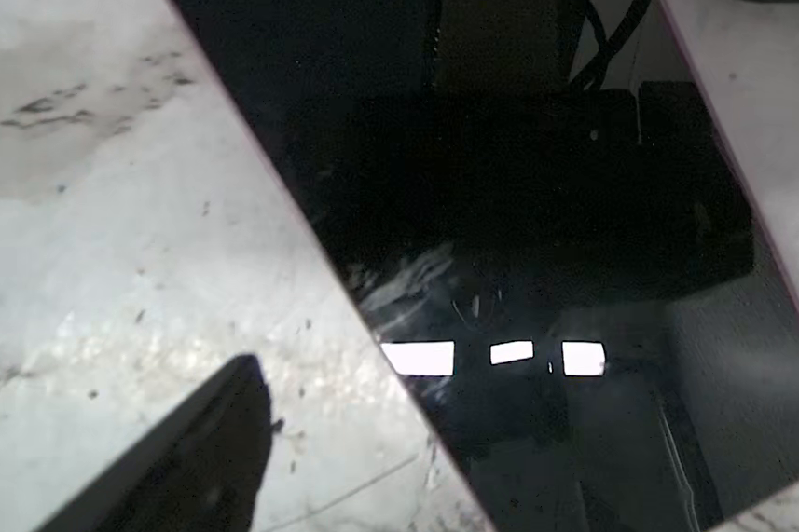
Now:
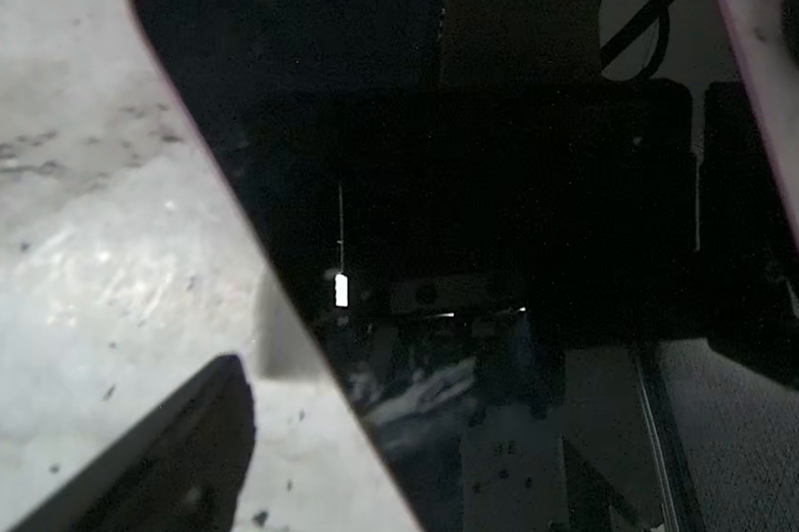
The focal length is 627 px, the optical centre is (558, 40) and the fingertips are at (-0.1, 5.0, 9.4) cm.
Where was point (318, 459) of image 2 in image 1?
[326, 364]
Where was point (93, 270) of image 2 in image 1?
[122, 204]
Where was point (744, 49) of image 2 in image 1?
out of view
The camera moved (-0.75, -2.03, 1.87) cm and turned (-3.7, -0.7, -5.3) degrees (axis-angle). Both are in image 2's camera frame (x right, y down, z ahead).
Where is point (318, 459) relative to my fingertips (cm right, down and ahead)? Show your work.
In image 1: (326, 364)
Lens distortion: small
Without the rotation = (326, 364) rotated by (3.7, 0.7, 5.3) degrees = (315, 292)
Parallax in y = 292 - 459 = -167 px
Pixels from centre = 292 - 40 = 252 px
Depth = (focal length * move down - pixels from centre * move ahead) / parallax = (627 * (-2.03) - 252 * 1.87) / (-167) = (-1272.81 - 471.24) / (-167) = -1744.05 / (-167) = 10.4 cm
Right of the camera: about -4.0 cm
Down from the camera: about 6.5 cm
From the fingertips = (right, down, depth) - fingertips = (-4.0, 6.5, 10.4) - (-0.1, 5.0, 9.4) = (-3.9, 1.5, 1.0) cm
Between the fingers? maybe
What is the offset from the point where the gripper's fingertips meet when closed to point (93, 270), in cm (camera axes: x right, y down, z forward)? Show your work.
In image 1: (122, 204)
Lens distortion: small
Without the rotation = (122, 204) rotated by (3.7, 0.7, 5.3) degrees = (127, 121)
Parallax in y = 121 - 270 = -149 px
Pixels from centre = 121 - 40 = 81 px
Depth = (focal length * move down - pixels from centre * move ahead) / parallax = (627 * (-2.03) - 81 * 1.87) / (-149) = (-1272.81 - 151.47) / (-149) = -1424.28 / (-149) = 9.6 cm
Right of the camera: about -7.2 cm
Down from the camera: about 3.3 cm
From the fingertips = (right, down, depth) - fingertips = (-7.2, 3.3, 9.6) - (-0.1, 5.0, 9.4) = (-7.1, -1.7, 0.2) cm
Between the fingers? no
